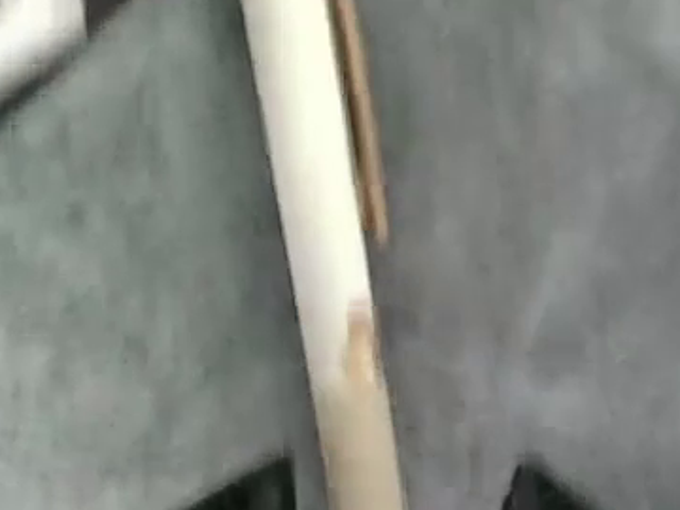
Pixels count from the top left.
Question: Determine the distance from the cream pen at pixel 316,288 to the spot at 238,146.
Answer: 23 mm.

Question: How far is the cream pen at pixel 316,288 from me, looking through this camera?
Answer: 117 mm.

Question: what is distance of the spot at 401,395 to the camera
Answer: 136 mm.

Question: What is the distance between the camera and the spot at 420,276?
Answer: 129 mm.

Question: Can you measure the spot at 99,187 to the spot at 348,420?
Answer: 49 mm.

